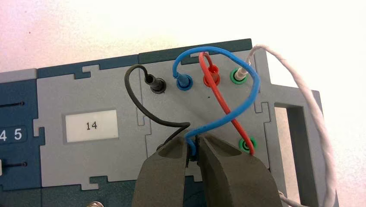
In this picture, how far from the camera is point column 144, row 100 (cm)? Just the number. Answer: 14.8
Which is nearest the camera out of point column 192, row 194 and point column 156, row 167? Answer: point column 156, row 167
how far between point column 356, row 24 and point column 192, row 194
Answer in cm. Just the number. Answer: 22.0
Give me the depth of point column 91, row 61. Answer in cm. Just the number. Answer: 15.3
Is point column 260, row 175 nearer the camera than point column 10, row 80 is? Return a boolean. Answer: true
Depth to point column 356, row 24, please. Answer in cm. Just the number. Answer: 17.5
